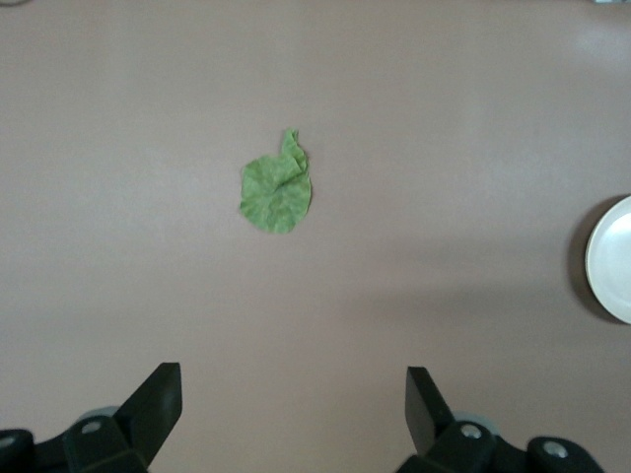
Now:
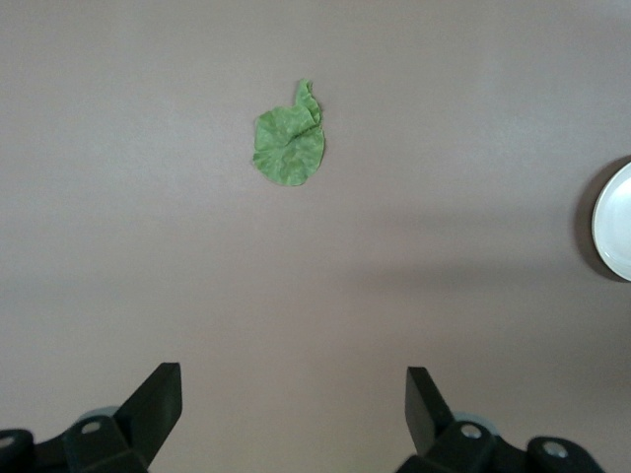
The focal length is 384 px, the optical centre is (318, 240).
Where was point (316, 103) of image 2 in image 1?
[302, 152]
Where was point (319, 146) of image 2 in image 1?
[306, 193]
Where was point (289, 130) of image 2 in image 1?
[275, 178]
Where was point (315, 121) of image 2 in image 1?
[302, 169]
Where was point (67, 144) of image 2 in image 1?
[53, 195]
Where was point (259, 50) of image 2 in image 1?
[246, 102]
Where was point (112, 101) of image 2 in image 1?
[100, 153]
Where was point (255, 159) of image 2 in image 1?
[242, 207]
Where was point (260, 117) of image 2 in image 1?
[247, 166]
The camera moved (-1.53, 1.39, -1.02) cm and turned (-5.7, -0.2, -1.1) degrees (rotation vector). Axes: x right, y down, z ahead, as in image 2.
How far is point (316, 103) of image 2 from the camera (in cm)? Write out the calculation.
In image 1: (302, 152)
Lens distortion: small
Without the rotation = (302, 152) rotated by (5.7, 0.2, 1.1) degrees = (305, 110)
Parallax in x = 305 - 316 = -11 px
Pixels from centre = 305 - 318 = -13 px
Depth = (focal length * move right - pixels from centre * move ahead) / parallax = (384 * (-1.53) - (-13) * (-1.02)) / (-11) = (-587.52 - 13.26) / (-11) = -600.78 / (-11) = 54.6 cm
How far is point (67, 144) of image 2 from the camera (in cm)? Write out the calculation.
In image 1: (53, 195)
Lens distortion: small
Without the rotation = (53, 195) rotated by (5.7, 0.2, 1.1) degrees = (52, 151)
Parallax in x = 52 - 67 = -15 px
Pixels from centre = 52 - 318 = -266 px
Depth = (focal length * move right - pixels from centre * move ahead) / parallax = (384 * (-1.53) - (-266) * (-1.02)) / (-15) = (-587.52 - 271.32) / (-15) = -858.84 / (-15) = 57.3 cm
